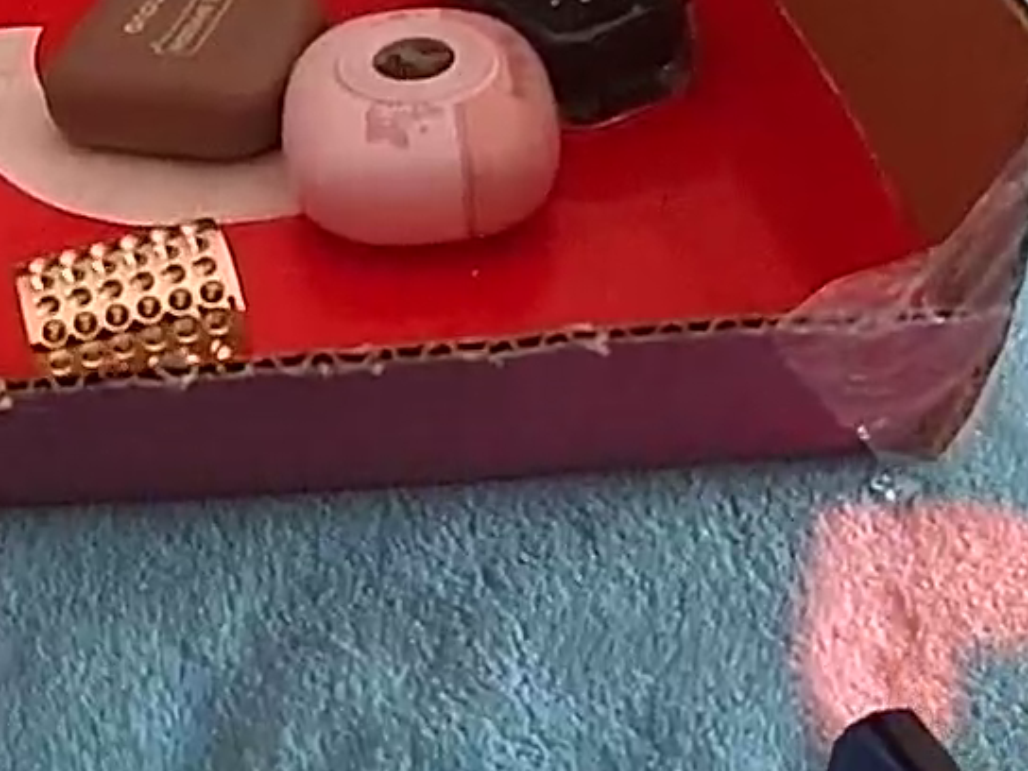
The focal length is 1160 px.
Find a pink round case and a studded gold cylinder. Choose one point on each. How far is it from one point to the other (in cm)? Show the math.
Pink round case: at (422, 129), depth ≈ 17.6 cm
Studded gold cylinder: at (131, 303), depth ≈ 15.6 cm
Gap in the image plane ≈ 5.0 cm
Depth gap = 17.6 − 15.6 = 2.0 cm
Straight-line distance = √(gap in the image plane² + depth gap²) = √(5.0² + 2.0²) = 5.4 cm
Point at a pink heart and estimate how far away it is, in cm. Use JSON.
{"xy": [938, 599], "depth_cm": 14.2}
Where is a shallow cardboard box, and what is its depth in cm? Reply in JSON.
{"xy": [38, 431], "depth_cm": 13.5}
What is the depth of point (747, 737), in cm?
13.3
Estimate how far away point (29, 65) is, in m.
0.240
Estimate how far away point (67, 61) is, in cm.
20.9
